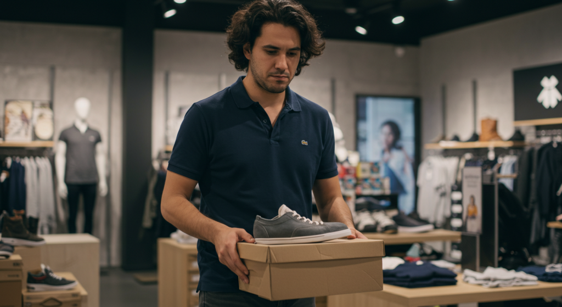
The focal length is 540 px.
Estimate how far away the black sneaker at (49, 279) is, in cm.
337.9
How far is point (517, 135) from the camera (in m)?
7.164
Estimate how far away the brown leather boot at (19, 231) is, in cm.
337.9
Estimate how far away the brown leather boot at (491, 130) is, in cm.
753.1
